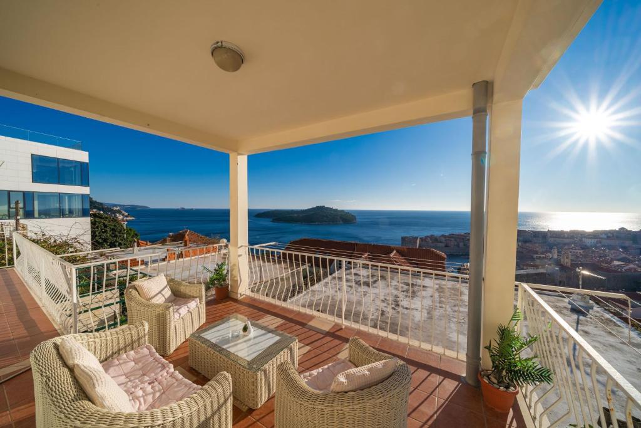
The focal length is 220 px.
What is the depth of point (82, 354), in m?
1.232
